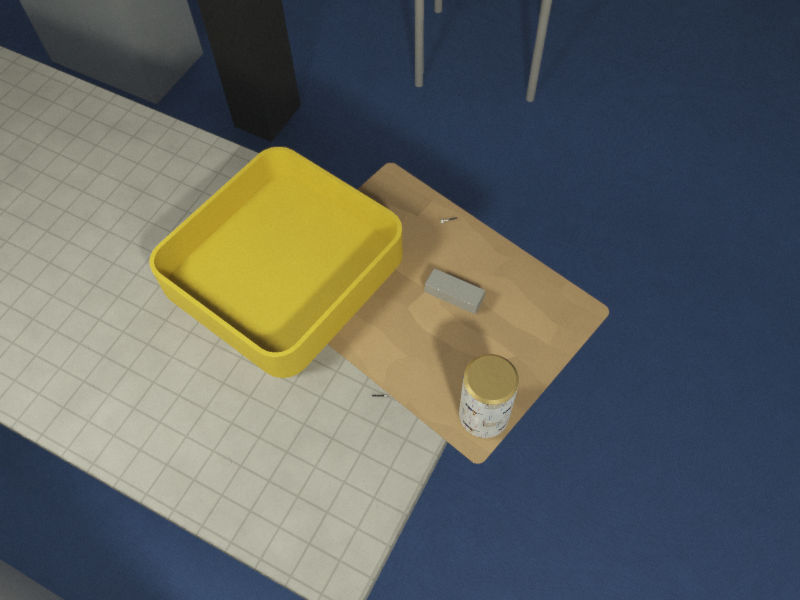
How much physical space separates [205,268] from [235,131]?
4.943ft

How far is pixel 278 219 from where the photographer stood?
1.183 metres

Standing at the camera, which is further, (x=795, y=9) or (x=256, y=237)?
(x=795, y=9)

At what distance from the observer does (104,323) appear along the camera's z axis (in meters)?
1.102

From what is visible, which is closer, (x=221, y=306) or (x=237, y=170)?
(x=221, y=306)

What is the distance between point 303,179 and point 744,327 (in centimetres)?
147.3

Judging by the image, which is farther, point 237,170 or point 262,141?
point 262,141

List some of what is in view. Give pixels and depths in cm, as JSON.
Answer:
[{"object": "can", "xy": [488, 395], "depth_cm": 90.2}, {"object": "block", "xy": [454, 291], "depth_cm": 108.8}]

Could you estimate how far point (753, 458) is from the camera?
1.947 metres

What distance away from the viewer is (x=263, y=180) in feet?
3.956

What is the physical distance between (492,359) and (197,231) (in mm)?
494

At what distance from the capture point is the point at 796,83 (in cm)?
259.5

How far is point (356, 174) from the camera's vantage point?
7.986 ft

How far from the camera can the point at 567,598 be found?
5.867ft

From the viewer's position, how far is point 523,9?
2.806m

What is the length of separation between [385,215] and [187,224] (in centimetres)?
28.6

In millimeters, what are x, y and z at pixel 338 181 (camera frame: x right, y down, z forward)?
(-91, -176, 1138)

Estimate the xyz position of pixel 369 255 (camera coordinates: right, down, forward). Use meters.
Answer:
(-0.046, -0.067, 1.146)
